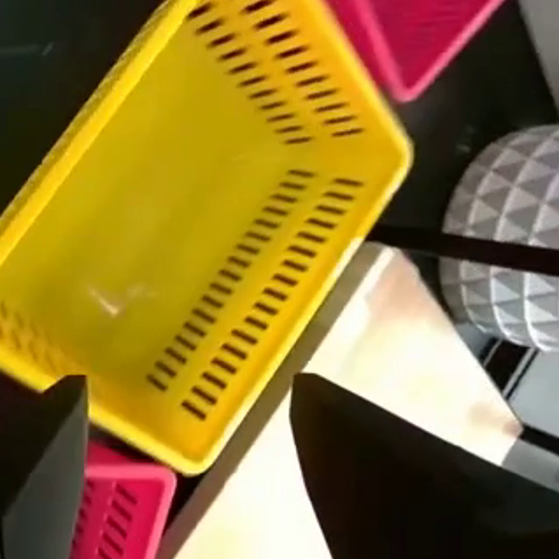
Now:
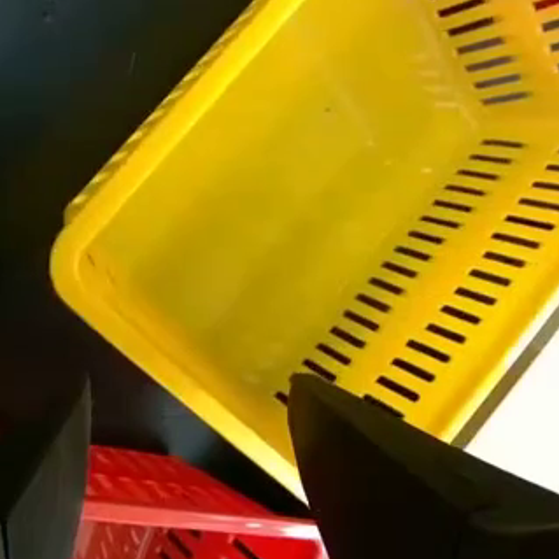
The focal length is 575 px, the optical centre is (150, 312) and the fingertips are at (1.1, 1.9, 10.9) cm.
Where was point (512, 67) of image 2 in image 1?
[295, 120]
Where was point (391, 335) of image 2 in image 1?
[222, 326]
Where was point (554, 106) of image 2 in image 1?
[327, 148]
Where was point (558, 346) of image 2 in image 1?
[343, 322]
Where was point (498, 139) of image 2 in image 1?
[298, 169]
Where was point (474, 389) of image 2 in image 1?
[268, 364]
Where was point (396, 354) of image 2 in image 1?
[225, 340]
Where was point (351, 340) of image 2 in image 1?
[198, 331]
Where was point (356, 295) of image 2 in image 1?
[202, 296]
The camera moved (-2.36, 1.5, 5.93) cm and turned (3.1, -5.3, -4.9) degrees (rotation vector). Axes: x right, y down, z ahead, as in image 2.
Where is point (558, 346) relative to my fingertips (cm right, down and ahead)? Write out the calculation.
Match in image 1: (343, 322)
Lens distortion: small
Corrected for the turn = (343, 322) rotated by (-3.1, 5.3, 4.9) degrees = (402, 374)
Parallax in x = 402 - 558 = -156 px
Pixels from centre = 402 - 150 = 252 px
Depth = (focal length × move right - pixels from centre × move ahead) / parallax = (575 × (-2.36) - 252 × 5.93) / (-156) = (-1357 - 1494.36) / (-156) = -2851.36 / (-156) = 18.3 cm
Right of the camera ≈ 13.2 cm
Down from the camera ≈ 1.1 cm
Offset = (right, down, depth) - fingertips = (13.2, 1.1, 18.3) - (1.1, 1.9, 10.9) = (12.1, -0.8, 7.4) cm
Between the fingers? no
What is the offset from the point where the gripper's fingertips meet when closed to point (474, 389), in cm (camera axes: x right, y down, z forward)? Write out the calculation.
Match in image 1: (268, 364)
Lens distortion: small
Corrected for the turn = (268, 364) rotated by (-3.1, 5.3, 4.9) degrees = (319, 410)
Parallax in x = 319 - 474 = -155 px
Pixels from centre = 319 - 150 = 169 px
Depth = (focal length × move right - pixels from centre × move ahead) / parallax = (575 × (-2.36) - 169 × 5.93) / (-155) = (-1357 - 1002.17) / (-155) = -2359.17 / (-155) = 15.2 cm
Right of the camera = (x - centre x) × depth / focal length = (474 - 150) × 15.2 / 575 = 8.6 cm
Down from the camera = (y - centre y) × depth / focal length = (389 - 312) × 15.2 / 575 = 2.0 cm
Offset = (right, down, depth) - fingertips = (8.6, 2.0, 15.2) - (1.1, 1.9, 10.9) = (7.5, 0.1, 4.3) cm
Between the fingers? no
